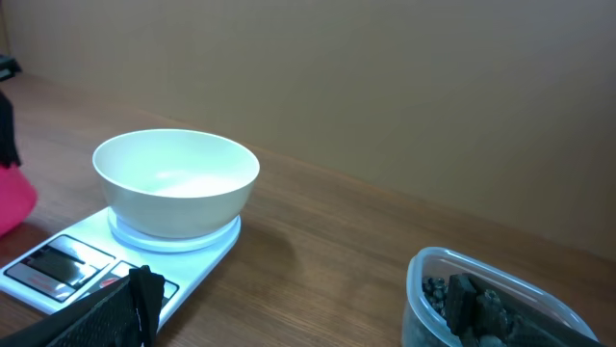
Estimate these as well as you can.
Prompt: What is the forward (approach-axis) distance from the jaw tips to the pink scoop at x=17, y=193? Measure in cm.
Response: 20.7 cm

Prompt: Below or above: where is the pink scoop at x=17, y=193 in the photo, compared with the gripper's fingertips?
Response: above

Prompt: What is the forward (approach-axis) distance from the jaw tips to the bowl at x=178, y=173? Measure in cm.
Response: 29.4 cm

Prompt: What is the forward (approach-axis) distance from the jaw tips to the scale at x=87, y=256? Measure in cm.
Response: 16.1 cm

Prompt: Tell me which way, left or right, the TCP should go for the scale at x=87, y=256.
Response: left

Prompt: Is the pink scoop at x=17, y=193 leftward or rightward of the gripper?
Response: left

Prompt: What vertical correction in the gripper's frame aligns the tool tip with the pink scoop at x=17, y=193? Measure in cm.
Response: down: 8.0 cm

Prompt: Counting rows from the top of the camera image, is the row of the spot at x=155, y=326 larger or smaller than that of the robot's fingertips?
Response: larger

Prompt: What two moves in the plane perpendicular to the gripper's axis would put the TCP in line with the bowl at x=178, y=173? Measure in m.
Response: left: 0.166 m, down: 0.098 m

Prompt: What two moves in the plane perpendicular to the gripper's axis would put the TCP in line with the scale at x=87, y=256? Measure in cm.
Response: left: 20.8 cm, down: 12.3 cm

